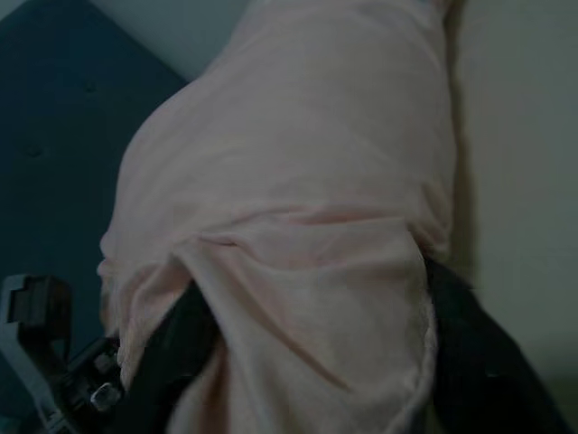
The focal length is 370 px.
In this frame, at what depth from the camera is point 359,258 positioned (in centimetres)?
8.3

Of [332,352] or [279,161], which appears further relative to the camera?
[279,161]

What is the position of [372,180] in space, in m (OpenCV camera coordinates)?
(0.026, -0.010, 0.110)

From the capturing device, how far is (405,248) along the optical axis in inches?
3.38

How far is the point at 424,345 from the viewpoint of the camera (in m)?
0.075

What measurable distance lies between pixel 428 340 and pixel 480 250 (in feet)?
0.487

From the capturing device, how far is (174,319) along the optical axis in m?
0.072

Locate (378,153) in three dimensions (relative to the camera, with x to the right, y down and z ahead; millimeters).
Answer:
(31, -20, 122)

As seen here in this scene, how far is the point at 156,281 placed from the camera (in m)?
0.102

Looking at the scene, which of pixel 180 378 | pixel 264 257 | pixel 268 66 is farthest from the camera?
pixel 268 66

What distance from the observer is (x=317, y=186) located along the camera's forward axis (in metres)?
0.106

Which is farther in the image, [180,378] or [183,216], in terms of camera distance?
[183,216]

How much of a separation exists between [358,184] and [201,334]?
0.061 m

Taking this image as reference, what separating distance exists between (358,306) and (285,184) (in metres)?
0.046

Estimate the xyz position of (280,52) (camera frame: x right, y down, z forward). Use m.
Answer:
(-0.003, -0.083, 0.187)

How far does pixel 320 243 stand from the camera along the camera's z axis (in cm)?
8.8

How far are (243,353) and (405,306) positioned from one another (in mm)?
36

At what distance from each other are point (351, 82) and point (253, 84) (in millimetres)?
46

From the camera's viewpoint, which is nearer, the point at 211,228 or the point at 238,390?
the point at 238,390

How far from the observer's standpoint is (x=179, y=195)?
0.442ft

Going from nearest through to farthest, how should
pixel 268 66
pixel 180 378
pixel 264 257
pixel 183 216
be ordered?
pixel 180 378
pixel 264 257
pixel 183 216
pixel 268 66

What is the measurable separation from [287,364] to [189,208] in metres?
0.073

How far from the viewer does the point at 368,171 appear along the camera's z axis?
113 millimetres
